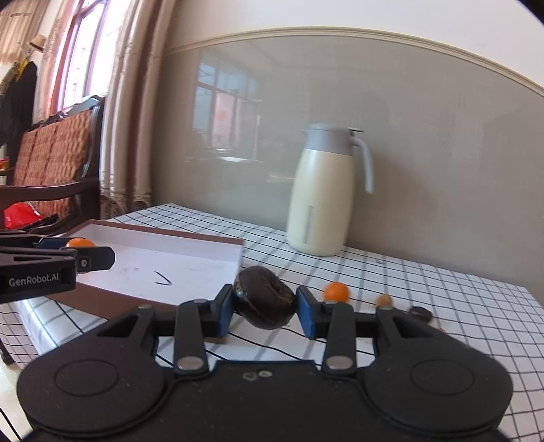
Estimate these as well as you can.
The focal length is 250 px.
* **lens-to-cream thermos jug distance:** 497mm.
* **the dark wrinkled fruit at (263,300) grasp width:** 38mm.
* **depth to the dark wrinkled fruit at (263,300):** 126mm.
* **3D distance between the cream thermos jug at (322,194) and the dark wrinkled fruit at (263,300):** 403mm.
